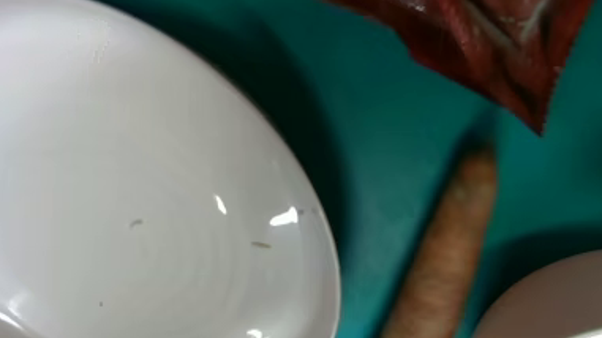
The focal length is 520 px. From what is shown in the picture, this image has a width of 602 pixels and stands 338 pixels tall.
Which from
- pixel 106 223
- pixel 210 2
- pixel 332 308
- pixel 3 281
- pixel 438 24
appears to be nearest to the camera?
pixel 438 24

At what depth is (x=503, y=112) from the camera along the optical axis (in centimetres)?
14.8

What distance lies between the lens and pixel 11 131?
185 mm

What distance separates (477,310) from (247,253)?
86 millimetres

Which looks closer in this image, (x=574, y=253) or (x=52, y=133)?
(x=574, y=253)

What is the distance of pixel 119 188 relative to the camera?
18.9 cm

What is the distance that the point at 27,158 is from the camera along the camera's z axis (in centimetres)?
19.0

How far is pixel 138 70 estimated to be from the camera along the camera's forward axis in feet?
0.531

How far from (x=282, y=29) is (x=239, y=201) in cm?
6.1

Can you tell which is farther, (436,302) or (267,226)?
(267,226)

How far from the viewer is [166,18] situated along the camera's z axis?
0.157 meters

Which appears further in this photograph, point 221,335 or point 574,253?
point 221,335

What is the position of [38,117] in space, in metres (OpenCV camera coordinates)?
(-0.090, -0.017, 0.180)

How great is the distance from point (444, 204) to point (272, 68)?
0.067 meters

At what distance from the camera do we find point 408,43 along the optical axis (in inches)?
5.23

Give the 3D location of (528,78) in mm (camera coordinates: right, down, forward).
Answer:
(55, -22, 124)

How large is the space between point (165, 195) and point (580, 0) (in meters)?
0.141

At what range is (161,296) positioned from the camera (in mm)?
210

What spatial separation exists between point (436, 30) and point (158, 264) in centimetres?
13.7

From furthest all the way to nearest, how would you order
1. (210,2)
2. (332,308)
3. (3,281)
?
(3,281)
(332,308)
(210,2)

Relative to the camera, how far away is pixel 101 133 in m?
0.178

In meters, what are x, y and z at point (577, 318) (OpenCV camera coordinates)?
(0.074, 0.040, 0.133)

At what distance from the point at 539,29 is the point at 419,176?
57 mm
